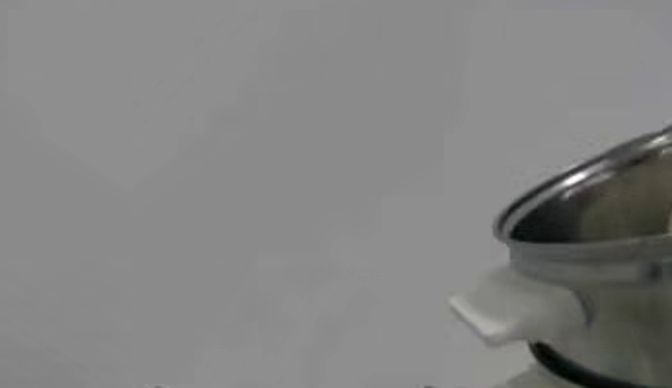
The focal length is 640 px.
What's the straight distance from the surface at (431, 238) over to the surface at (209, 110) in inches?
10.1
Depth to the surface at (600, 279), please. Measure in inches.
11.1
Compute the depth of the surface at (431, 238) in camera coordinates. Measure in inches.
25.9
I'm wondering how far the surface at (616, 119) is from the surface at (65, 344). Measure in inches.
23.7
